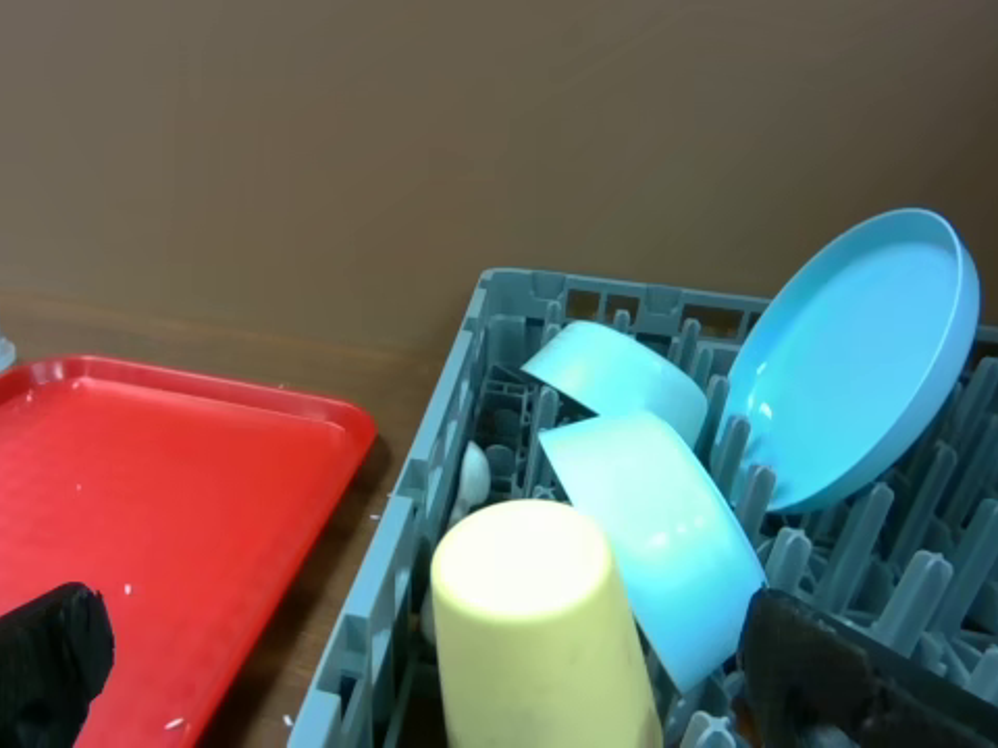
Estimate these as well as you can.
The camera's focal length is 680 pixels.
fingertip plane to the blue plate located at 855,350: 28.3 centimetres
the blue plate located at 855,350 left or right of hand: Right
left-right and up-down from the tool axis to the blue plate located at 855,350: Right: 24.5 centimetres, down: 7.6 centimetres
